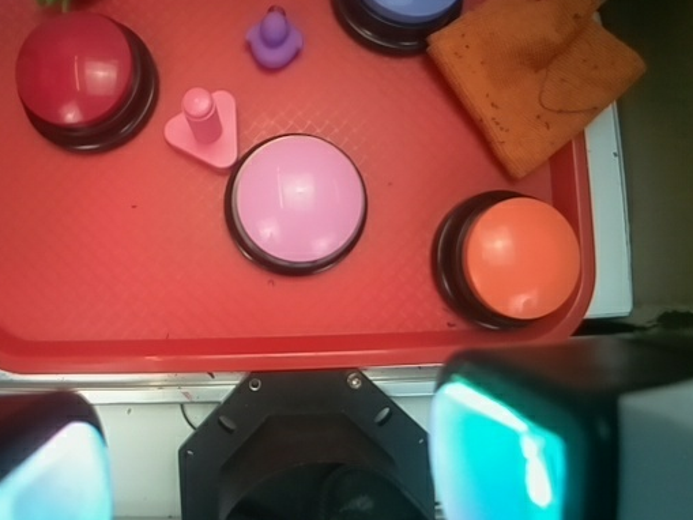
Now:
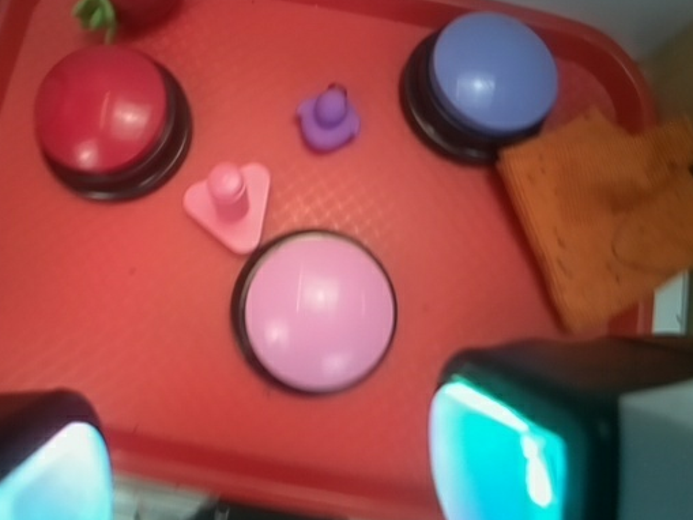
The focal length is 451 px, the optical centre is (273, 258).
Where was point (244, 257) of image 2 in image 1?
[227, 173]
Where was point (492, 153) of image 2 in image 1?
[421, 40]
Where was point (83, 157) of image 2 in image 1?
[68, 116]
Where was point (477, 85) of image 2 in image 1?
out of view
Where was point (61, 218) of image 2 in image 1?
[61, 176]
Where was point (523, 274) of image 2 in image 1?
[468, 140]
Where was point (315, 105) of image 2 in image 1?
[260, 29]
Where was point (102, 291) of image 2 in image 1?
[112, 230]
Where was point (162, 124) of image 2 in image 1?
[131, 73]
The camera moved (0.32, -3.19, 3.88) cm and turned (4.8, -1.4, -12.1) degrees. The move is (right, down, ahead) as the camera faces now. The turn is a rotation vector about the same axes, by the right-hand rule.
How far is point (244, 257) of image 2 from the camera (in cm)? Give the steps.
In image 1: (227, 173)
Lens distortion: small
Without the rotation = (227, 173) rotated by (-4.8, 1.4, 12.1) degrees = (253, 205)
Parallax in y = 205 − 257 = -52 px
Pixels from centre = 205 − 258 = -53 px
Depth = (focal length × move down − pixels from centre × move ahead) / parallax = (451 × (-3.19) − (-53) × 3.88) / (-52) = (-1438.69 − (-205.64)) / (-52) = -1233.05 / (-52) = 23.7 cm
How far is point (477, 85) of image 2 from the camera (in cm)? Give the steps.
In image 1: out of view, so can't triangulate
Depth by eye ≈ 22.5 cm
